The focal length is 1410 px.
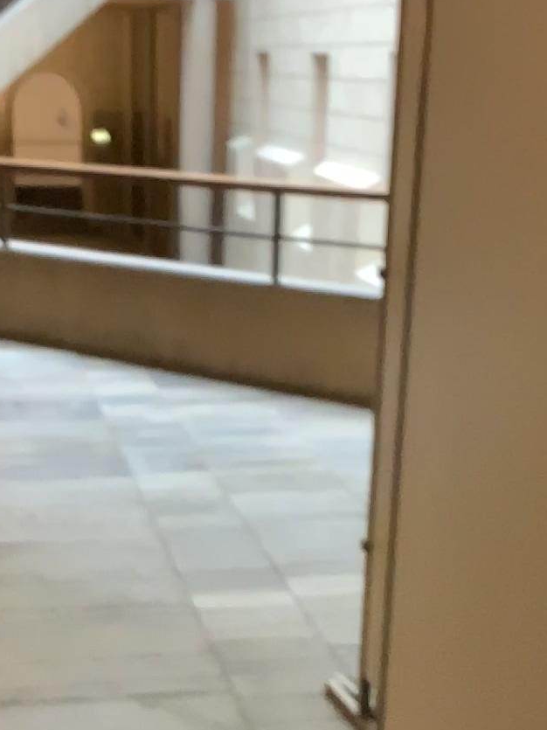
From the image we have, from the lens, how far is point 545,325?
6.74ft

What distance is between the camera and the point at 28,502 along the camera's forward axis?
15.7ft

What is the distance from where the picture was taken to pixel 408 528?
2716 mm

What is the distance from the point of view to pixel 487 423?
2.28 m

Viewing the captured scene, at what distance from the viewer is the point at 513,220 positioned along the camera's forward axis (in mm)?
2178

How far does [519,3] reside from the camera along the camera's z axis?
2162 millimetres

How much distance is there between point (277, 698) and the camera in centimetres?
335
